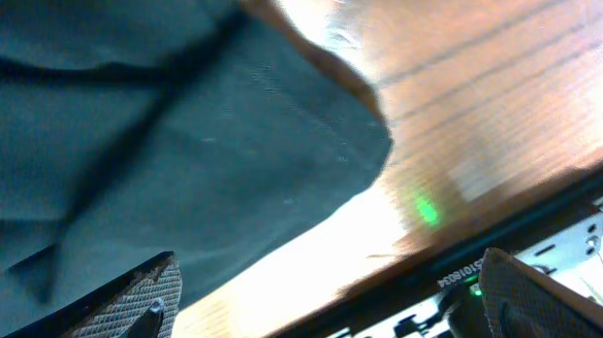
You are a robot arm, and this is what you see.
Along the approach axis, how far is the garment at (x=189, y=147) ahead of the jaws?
About 5.6 centimeters.
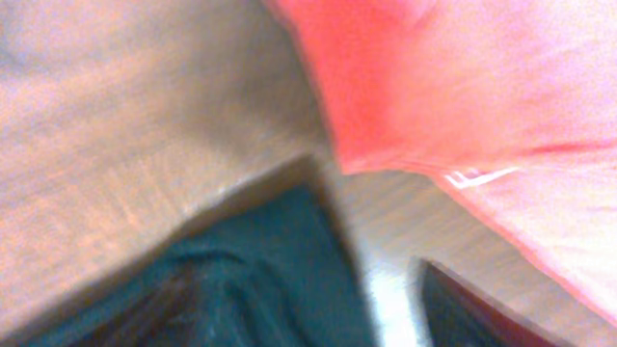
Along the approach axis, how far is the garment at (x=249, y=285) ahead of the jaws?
About 5.0 centimeters.
